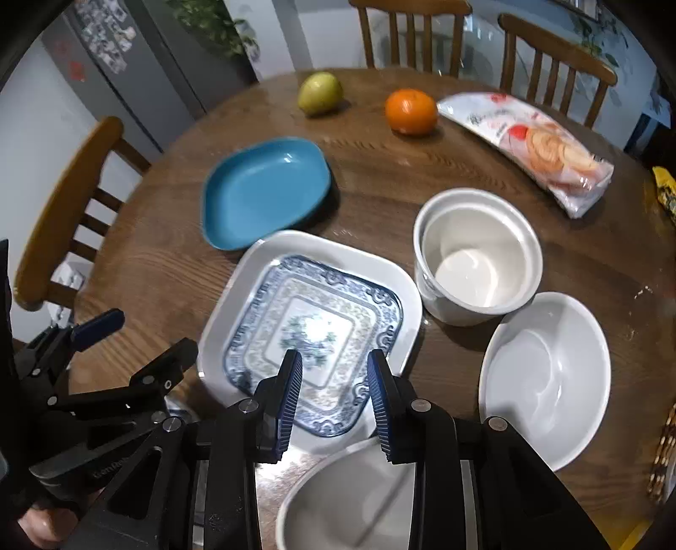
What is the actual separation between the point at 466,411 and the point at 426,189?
0.651 feet

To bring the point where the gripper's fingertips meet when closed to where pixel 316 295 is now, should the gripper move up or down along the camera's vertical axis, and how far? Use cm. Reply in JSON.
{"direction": "up", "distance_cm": 3.2}

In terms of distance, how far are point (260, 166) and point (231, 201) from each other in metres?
0.05

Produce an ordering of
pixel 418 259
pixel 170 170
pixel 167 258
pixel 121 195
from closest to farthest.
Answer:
1. pixel 418 259
2. pixel 167 258
3. pixel 170 170
4. pixel 121 195

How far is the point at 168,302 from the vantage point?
235 mm

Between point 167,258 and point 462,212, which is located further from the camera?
point 167,258

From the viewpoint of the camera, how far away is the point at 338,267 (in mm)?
208

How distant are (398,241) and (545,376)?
0.17 meters

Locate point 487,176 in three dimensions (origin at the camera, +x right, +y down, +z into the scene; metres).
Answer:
(0.162, -0.121, 0.224)

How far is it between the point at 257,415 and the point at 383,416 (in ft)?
0.14

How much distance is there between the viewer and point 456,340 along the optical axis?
17.7cm

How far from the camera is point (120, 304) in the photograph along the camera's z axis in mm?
252

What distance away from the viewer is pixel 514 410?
0.15m

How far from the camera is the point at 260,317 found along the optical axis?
0.21 meters

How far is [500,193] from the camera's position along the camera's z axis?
21.4cm

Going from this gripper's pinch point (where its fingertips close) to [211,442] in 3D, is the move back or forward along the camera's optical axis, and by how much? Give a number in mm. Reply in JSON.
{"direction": "back", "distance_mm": 64}

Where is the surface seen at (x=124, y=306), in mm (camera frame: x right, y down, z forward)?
(-267, 20, 249)

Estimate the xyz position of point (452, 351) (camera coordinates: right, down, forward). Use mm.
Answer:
(86, 45, 175)

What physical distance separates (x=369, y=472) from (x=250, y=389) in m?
0.11

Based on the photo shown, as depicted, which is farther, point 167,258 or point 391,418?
point 167,258

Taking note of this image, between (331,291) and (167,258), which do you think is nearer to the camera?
(331,291)

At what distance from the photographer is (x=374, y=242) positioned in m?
0.22

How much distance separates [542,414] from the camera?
137 millimetres

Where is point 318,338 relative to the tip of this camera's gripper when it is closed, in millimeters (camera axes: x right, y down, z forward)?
(-14, 0, 63)

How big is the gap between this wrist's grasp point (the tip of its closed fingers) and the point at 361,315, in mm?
69

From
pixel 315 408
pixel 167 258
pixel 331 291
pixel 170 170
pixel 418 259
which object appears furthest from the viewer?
pixel 170 170

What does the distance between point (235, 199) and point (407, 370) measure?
237 mm
